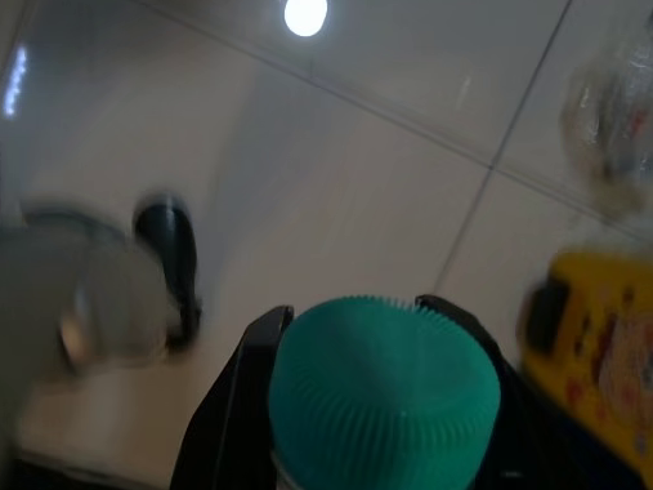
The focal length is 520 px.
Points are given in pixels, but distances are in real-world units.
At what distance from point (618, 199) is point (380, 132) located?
328 mm

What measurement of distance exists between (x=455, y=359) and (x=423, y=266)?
2.009 ft

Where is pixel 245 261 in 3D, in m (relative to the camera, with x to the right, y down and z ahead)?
(-0.097, 0.019, 0.623)

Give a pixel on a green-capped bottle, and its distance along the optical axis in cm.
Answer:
(383, 408), 6.3 cm

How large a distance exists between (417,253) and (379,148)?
143 millimetres

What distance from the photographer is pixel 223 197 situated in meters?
0.600

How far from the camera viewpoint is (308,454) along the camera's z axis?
0.213 feet

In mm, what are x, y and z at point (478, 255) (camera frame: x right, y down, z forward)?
(196, 13, 683)

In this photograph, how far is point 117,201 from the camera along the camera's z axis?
1.921 ft

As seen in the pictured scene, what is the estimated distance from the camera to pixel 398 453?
62mm

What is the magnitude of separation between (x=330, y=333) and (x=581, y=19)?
0.683m

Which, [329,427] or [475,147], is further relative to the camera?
[475,147]

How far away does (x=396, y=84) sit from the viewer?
61.3 centimetres

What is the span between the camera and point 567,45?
2.037 feet

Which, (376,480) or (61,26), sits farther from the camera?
(61,26)

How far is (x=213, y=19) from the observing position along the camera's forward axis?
0.571 metres

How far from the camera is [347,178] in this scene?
2.066ft

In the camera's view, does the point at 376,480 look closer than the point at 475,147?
Yes
